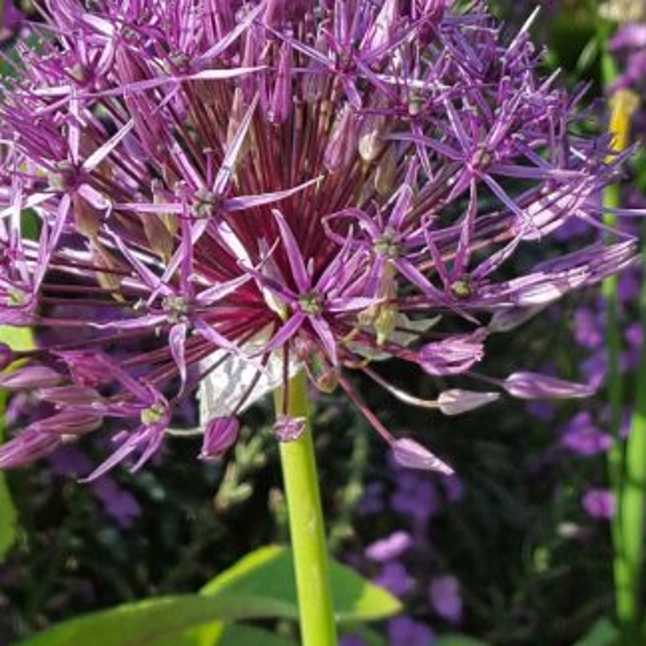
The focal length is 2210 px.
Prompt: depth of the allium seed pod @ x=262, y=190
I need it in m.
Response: 0.385 metres

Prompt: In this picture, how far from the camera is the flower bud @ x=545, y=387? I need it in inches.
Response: 14.4 inches

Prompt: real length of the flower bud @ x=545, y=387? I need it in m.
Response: 0.015 metres

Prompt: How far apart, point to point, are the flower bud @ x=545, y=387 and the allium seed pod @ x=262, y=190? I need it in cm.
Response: 6.1 centimetres

